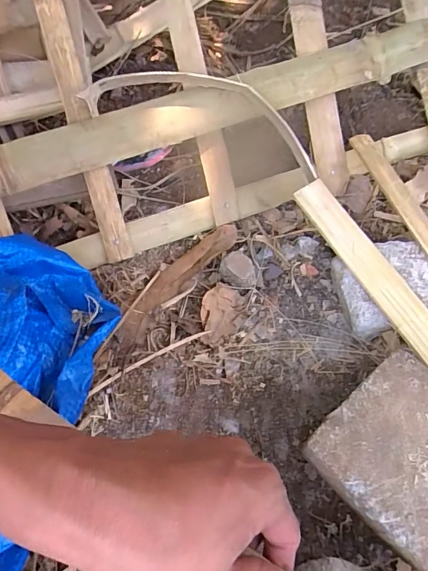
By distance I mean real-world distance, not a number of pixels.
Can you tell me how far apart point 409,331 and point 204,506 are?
0.223 meters

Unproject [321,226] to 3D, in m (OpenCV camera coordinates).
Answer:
(0.093, -0.051, 0.355)

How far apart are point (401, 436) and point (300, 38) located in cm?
36.1

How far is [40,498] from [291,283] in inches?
11.60

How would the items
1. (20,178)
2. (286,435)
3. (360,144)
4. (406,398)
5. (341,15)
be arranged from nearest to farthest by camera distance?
(406,398)
(286,435)
(20,178)
(360,144)
(341,15)

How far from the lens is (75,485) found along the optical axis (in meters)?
0.159

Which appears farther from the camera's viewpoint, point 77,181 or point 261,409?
point 77,181

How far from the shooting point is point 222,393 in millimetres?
350

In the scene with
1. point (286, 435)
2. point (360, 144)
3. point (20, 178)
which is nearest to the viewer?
point (286, 435)

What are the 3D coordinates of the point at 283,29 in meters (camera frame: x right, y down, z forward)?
(0.094, -0.348, 0.560)

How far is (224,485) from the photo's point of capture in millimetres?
183

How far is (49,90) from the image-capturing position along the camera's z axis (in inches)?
15.80

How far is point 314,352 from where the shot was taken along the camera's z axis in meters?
0.363

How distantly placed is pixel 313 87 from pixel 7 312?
1.085ft

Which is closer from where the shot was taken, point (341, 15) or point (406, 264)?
point (406, 264)

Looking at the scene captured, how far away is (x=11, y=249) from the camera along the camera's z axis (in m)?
0.336

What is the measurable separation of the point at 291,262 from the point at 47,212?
10.49 inches

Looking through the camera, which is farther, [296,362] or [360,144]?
[360,144]

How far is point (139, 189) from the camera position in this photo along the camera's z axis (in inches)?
17.55

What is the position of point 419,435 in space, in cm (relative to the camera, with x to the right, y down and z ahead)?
(13.2, 9.6, 26.5)

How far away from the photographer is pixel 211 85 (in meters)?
0.368

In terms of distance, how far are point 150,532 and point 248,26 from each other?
61.2 cm

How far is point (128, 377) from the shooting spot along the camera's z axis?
1.169 feet
